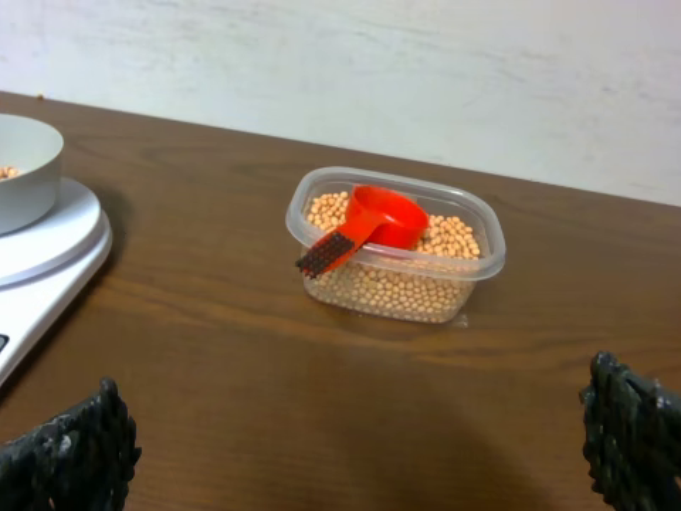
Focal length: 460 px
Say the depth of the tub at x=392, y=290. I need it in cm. The tub at x=392, y=290 appears at a camera distance of 33.0 centimeters.
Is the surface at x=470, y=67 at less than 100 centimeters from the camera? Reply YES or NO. YES
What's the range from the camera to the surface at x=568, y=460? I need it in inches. From where the picture was taken, the surface at x=568, y=460 is about 11.0 inches away.
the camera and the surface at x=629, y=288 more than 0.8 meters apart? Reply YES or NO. NO
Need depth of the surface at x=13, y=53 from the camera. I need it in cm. From where the picture was taken, the surface at x=13, y=53 is about 57.3 centimeters away.
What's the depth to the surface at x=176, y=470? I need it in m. From the viewpoint of this photo, the surface at x=176, y=470 is 0.243 meters away.
